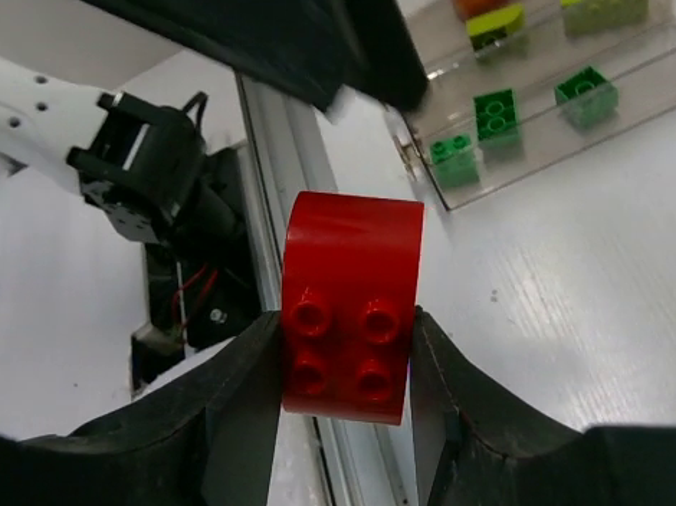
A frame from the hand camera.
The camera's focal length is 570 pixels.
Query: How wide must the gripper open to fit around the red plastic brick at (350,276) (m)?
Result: 0.030
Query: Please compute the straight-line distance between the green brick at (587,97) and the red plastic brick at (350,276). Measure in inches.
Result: 12.0
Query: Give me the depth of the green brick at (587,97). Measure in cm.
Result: 37.1
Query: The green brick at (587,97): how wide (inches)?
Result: 1.3
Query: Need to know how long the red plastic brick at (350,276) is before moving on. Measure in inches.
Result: 2.2
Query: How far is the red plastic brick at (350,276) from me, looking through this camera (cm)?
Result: 13.0
